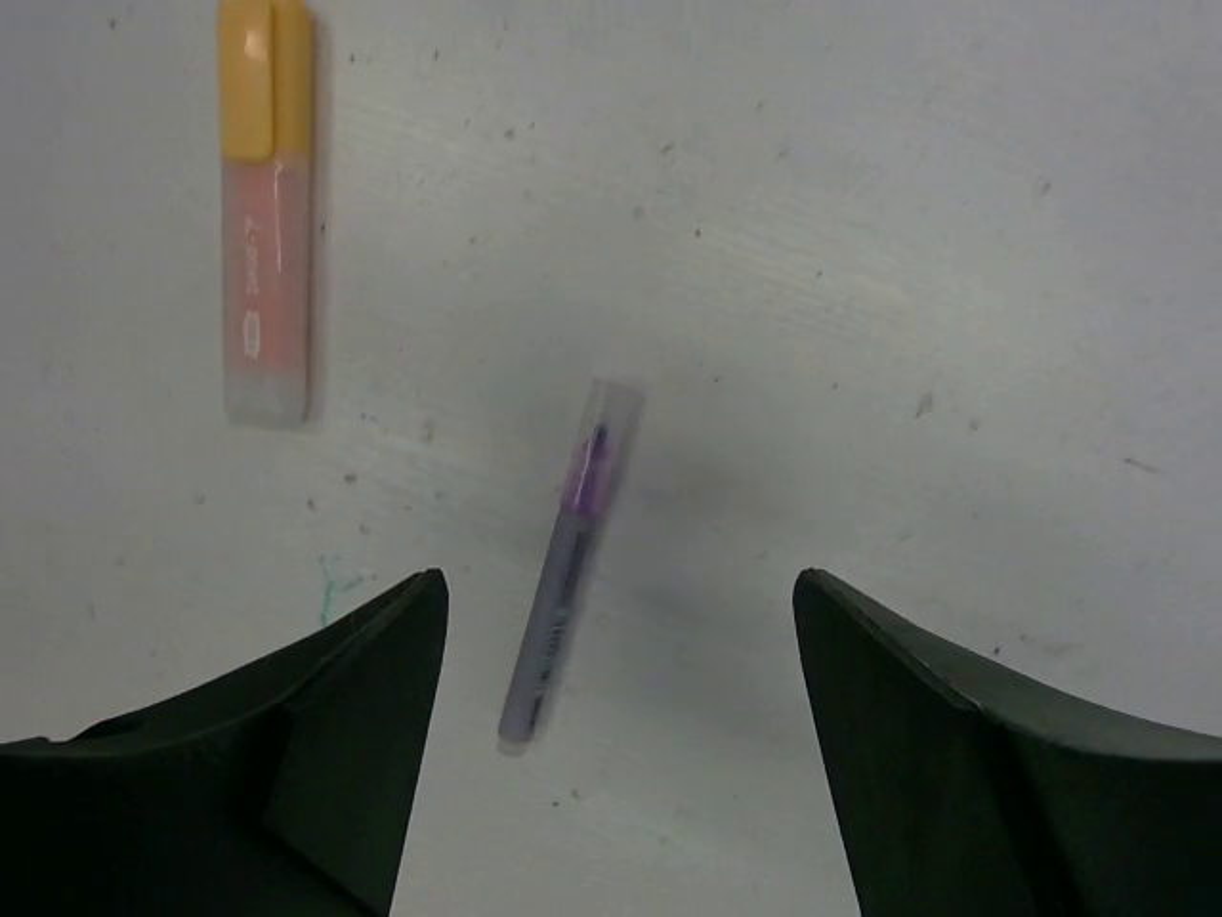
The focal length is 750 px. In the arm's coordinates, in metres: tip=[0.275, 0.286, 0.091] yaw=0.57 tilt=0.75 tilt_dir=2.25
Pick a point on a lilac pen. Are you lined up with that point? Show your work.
Lilac pen: pixel (613, 409)
Going straight down, the gripper lands at: (646, 497)
Offset right in the picture ≈ -0.010 m
Offset up in the picture ≈ 0.025 m
Picture right, in the arm's axes = (cos(yaw), sin(yaw)) = (cos(0.57), sin(0.57)) = (0.842, 0.540)
Picture up, in the arm's axes = (-sin(yaw), cos(yaw)) = (-0.540, 0.842)
Move = offset right * picture right + offset up * picture up = -0.010 * (0.842, 0.540) + 0.025 * (-0.540, 0.842) = (-0.022, 0.016) m
Goal = tip + move = (0.275, 0.286) + (-0.022, 0.016) = (0.253, 0.302) m
Length of the move = sqrt((-0.022)^2 + 0.016^2) = 0.027 m
Lined up (within 0.02 m)? 0.027 >= 0.02, so no
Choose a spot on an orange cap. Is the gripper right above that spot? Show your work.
Orange cap: pixel (264, 37)
Going straight down, the gripper lands at: (646, 497)
Offset right in the picture ≈ -0.099 m
Offset up in the picture ≈ 0.124 m
Picture right, in the arm's axes = (cos(yaw), sin(yaw)) = (cos(0.57), sin(0.57)) = (0.842, 0.540)
Picture up, in the arm's axes = (-sin(yaw), cos(yaw)) = (-0.540, 0.842)
Move = offset right * picture right + offset up * picture up = -0.099 * (0.842, 0.540) + 0.124 * (-0.540, 0.842) = (-0.150, 0.051) m
Goal = tip + move = (0.275, 0.286) + (-0.150, 0.051) = (0.125, 0.337) m
Length of the move = sqrt((-0.150)^2 + 0.051^2) = 0.158 m
Lined up (within 0.02 m)? 0.158 >= 0.02, so no
